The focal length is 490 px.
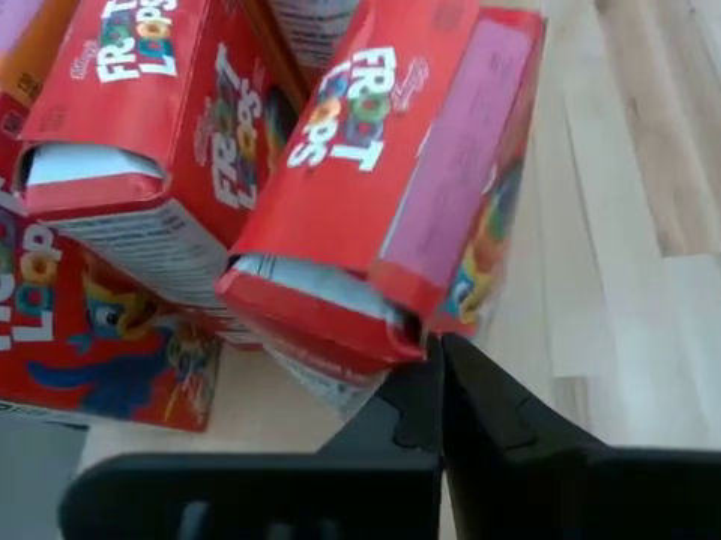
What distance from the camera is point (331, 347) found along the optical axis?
0.089 m

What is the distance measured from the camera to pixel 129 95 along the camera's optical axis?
10.5cm

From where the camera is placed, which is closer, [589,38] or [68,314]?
[68,314]

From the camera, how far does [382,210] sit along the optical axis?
0.087 m

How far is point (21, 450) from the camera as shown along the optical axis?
1288mm

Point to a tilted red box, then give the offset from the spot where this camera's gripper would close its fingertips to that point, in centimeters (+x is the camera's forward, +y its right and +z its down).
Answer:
[391,197], offset (-2.1, -1.1, -3.2)

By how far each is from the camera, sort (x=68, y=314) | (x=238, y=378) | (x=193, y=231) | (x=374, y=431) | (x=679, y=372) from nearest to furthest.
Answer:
1. (x=374, y=431)
2. (x=193, y=231)
3. (x=68, y=314)
4. (x=238, y=378)
5. (x=679, y=372)

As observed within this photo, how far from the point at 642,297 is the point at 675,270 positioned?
0.031m

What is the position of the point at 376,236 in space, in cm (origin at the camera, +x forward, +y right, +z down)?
(8.5, 0.3, -0.6)

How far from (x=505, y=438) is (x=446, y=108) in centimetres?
6.2

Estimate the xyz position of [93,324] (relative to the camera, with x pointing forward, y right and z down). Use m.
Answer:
(0.152, -0.081, 0.017)

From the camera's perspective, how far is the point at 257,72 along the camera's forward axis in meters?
0.151

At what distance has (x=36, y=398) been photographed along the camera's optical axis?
13.4 centimetres

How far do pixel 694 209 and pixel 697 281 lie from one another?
0.057 metres

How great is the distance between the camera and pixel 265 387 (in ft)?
0.659

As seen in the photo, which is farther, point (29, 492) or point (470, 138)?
point (29, 492)

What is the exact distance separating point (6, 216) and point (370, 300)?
103 millimetres

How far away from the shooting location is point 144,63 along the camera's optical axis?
0.360ft
